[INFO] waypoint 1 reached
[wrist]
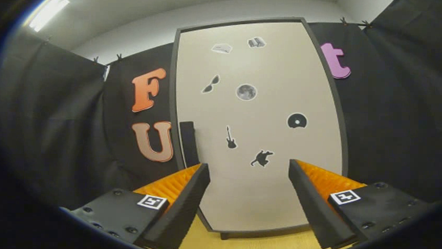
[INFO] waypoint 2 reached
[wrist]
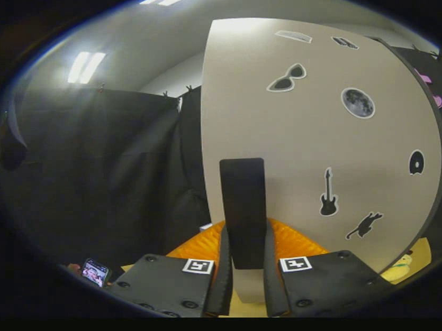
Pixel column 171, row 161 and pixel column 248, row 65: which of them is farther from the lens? Pixel column 171, row 161.
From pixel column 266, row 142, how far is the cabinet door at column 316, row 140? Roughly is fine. Approx. 2 inches.
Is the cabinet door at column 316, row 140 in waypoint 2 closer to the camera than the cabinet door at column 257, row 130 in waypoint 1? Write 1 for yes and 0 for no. 1
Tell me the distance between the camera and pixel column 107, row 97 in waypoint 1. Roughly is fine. Approx. 44 inches.
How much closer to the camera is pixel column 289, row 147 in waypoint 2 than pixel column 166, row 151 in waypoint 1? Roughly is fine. 30 inches.
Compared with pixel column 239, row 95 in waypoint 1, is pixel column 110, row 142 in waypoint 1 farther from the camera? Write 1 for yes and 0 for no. 1
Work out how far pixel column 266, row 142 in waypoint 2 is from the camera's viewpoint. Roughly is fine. Approx. 6 inches.
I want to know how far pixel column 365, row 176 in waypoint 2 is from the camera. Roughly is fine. Approx. 5 inches.
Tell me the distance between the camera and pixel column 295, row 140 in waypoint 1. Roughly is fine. Approx. 13 inches.
